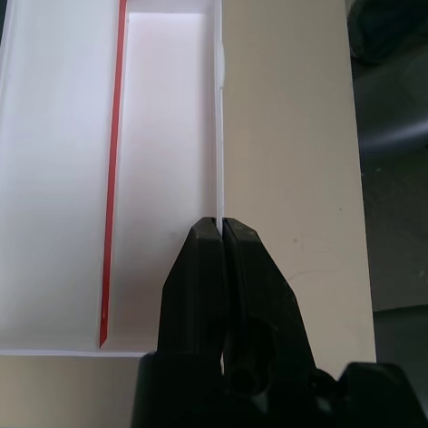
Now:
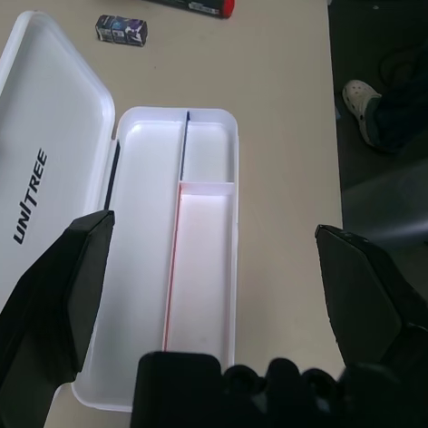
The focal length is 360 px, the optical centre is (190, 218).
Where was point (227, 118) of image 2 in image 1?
out of view
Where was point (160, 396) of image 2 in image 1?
on the gripper
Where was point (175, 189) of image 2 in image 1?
[118, 70]
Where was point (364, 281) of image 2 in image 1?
on the gripper
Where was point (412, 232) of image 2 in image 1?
[416, 134]
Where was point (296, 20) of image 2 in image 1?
out of view
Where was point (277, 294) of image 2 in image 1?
[268, 206]
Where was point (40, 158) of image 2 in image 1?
out of view
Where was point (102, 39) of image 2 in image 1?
out of view
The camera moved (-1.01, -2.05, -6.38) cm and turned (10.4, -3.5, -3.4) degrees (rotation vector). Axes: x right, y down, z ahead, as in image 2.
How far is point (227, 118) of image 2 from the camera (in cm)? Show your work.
Same point in image 1: out of view, so can't triangulate
Depth by eye ≈ 26.1 cm
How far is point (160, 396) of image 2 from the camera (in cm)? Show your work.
Same point in image 1: it moves with the camera, so can't triangulate
Depth by eye ≈ 5.7 cm
